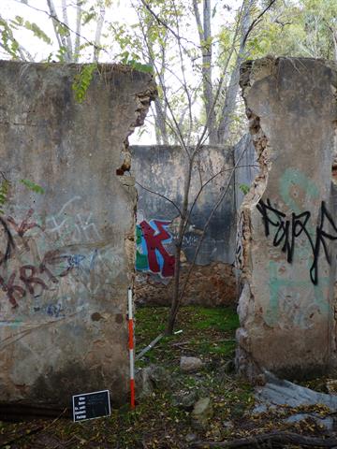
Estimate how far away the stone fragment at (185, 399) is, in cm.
335.0
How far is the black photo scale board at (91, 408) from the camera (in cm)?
322.9
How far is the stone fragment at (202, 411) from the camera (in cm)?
316.0
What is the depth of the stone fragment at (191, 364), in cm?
410.9
